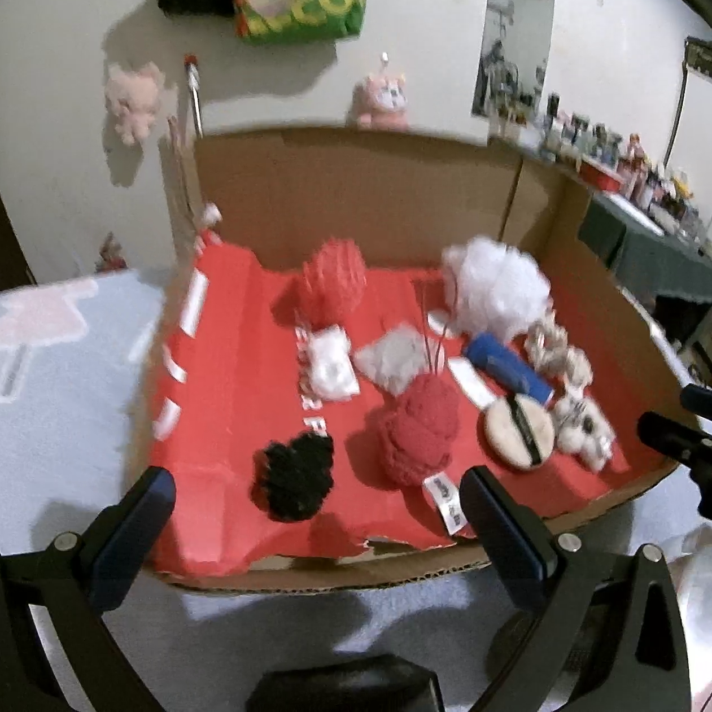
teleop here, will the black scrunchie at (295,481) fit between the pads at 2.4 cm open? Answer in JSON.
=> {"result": false}
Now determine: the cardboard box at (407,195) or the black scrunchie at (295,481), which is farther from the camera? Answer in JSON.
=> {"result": "cardboard box"}
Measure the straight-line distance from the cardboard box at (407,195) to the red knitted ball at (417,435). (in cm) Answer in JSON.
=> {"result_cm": 20.6}
